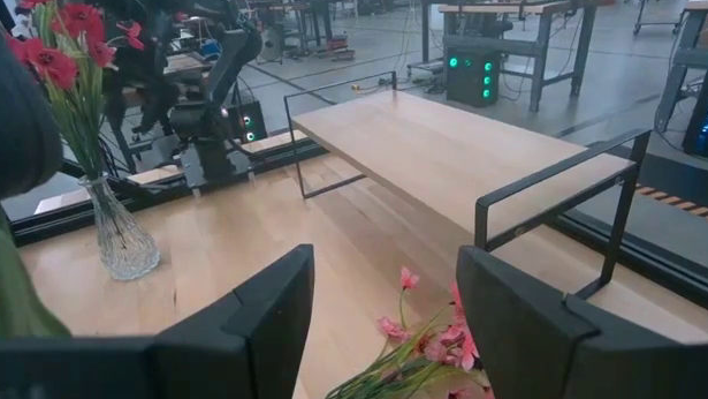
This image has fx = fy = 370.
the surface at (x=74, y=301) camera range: 49.0 cm
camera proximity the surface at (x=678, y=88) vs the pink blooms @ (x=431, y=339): the pink blooms @ (x=431, y=339)
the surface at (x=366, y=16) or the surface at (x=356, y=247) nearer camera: the surface at (x=356, y=247)
